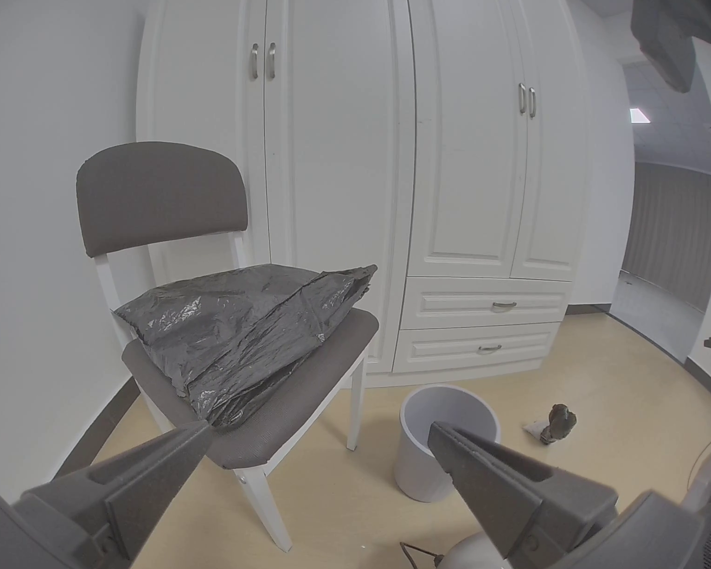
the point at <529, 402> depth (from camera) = 31in.
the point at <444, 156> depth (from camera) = 25in.
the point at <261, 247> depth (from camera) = 25in.
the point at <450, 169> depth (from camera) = 25in.
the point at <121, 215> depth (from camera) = 11in.
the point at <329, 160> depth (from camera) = 23in.
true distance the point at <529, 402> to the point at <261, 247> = 45in.
